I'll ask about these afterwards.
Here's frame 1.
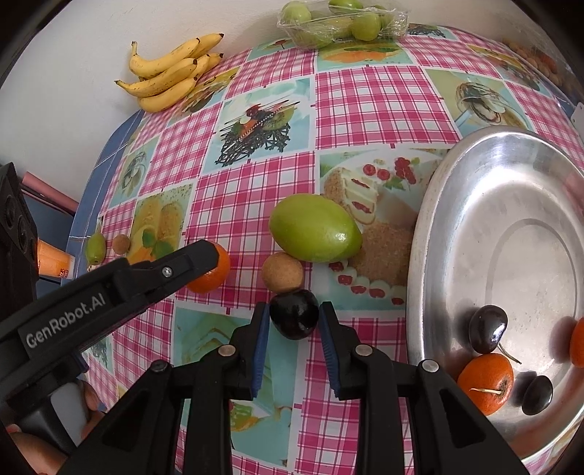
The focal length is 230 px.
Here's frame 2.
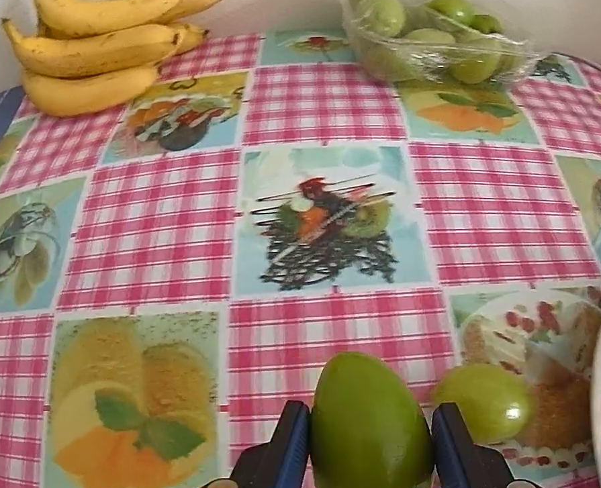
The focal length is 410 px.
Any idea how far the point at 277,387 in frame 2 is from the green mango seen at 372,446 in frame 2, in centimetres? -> roughly 11.8 cm
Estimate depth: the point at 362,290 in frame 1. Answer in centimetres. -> roughly 13.1 cm
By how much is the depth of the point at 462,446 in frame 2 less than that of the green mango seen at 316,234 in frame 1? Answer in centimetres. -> 3.1 cm
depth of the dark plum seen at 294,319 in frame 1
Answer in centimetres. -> roughly 12.0 cm
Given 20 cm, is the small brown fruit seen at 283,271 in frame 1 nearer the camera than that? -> yes
